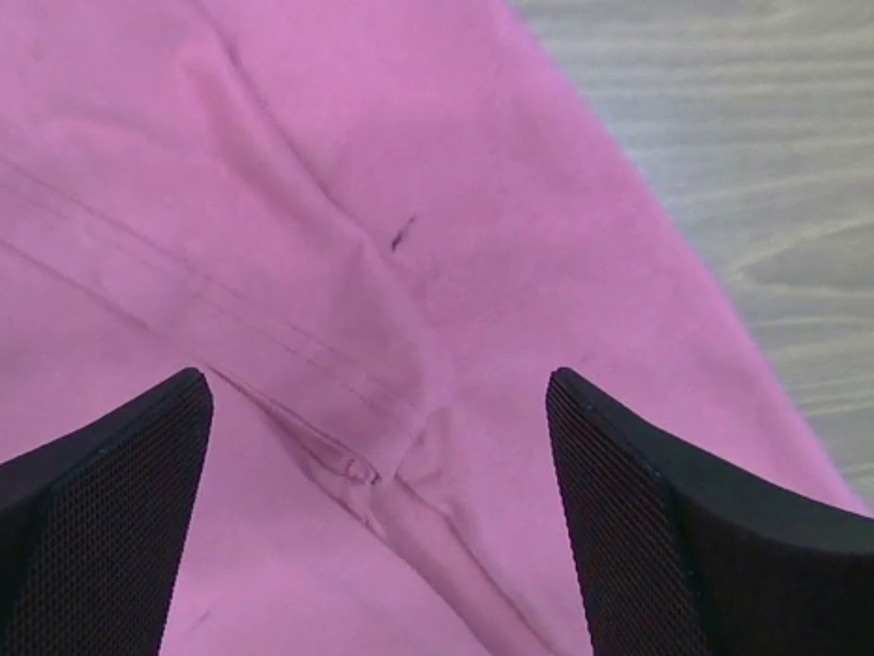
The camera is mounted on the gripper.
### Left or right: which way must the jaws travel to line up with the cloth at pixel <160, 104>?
Should be left.

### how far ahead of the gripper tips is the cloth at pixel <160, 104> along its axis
Around 10.9 cm to go.

